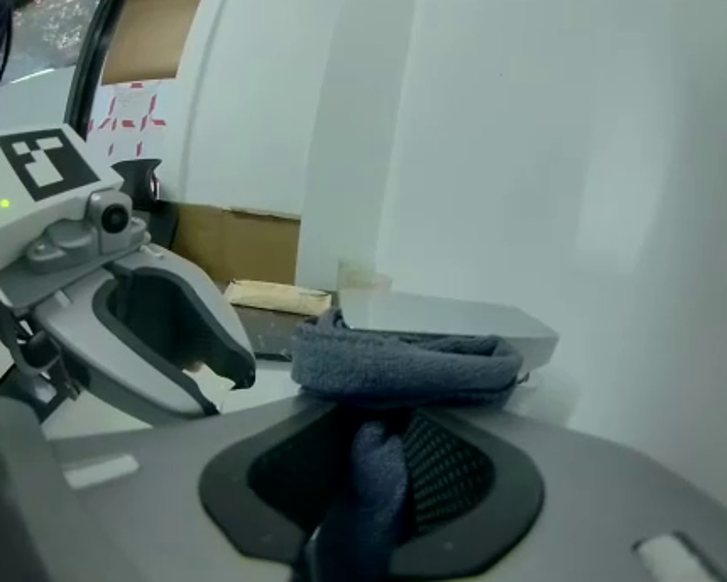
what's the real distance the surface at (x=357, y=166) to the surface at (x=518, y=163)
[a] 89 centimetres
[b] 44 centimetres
b
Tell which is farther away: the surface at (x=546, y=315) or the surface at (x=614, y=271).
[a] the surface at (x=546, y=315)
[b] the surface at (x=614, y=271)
a
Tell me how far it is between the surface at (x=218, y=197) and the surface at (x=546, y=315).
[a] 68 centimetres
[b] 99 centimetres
b
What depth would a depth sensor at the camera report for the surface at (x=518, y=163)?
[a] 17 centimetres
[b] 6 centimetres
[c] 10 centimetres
a
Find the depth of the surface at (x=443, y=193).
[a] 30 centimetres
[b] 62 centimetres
a
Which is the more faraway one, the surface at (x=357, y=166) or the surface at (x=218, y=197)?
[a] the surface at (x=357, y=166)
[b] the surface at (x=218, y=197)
b
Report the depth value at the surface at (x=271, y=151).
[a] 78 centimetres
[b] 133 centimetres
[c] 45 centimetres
a
